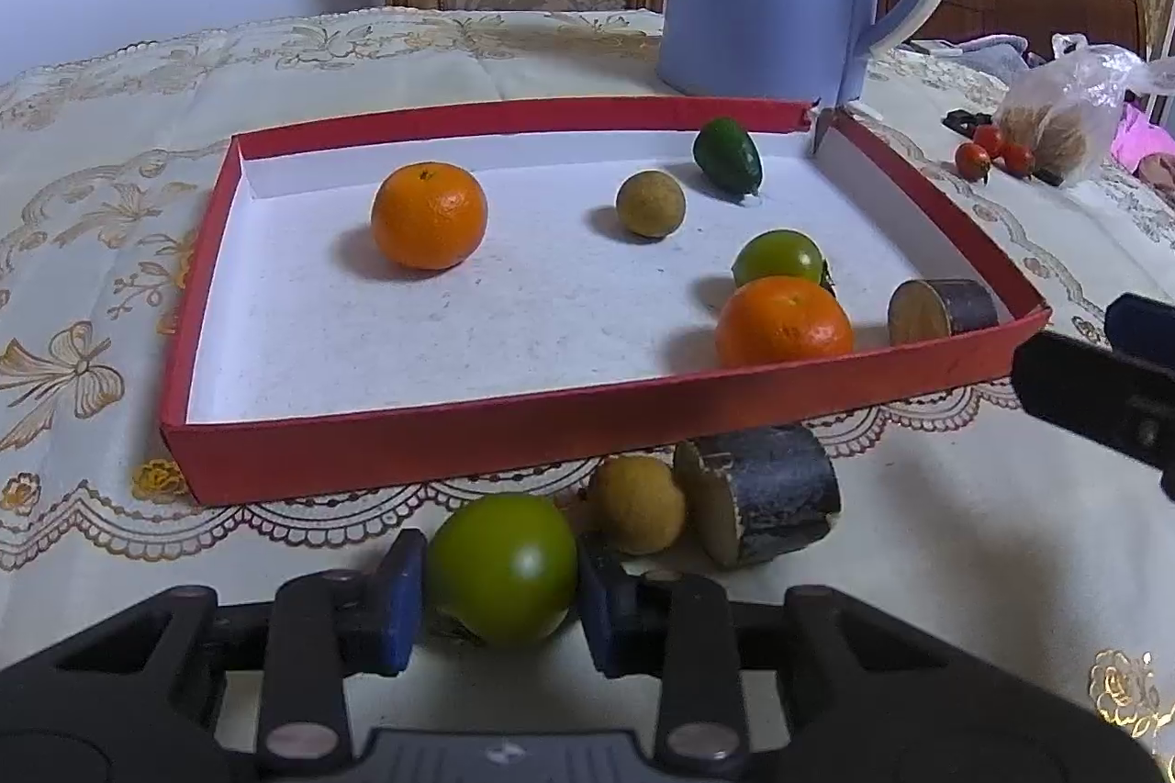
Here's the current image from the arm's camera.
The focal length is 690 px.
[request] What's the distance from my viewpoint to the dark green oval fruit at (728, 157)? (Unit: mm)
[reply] 305
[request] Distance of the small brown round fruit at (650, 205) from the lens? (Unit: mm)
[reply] 271
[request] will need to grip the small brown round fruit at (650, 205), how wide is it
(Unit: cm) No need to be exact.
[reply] 3
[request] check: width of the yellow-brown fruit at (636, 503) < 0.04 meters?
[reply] yes
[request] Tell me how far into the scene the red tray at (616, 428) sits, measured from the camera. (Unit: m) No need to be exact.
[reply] 0.19
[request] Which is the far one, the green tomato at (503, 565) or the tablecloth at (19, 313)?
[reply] tablecloth
